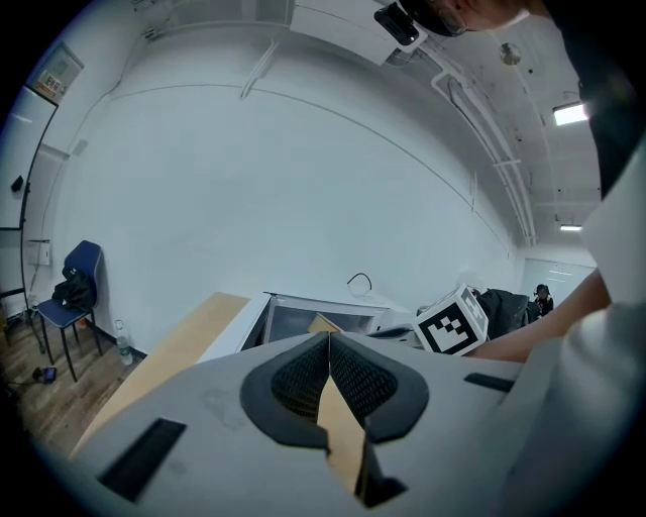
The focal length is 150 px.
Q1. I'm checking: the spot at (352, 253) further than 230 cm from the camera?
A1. Nope.

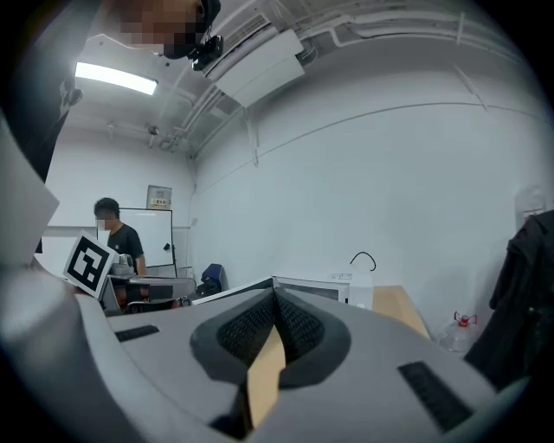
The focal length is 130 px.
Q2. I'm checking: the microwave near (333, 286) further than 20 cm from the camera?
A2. Yep.

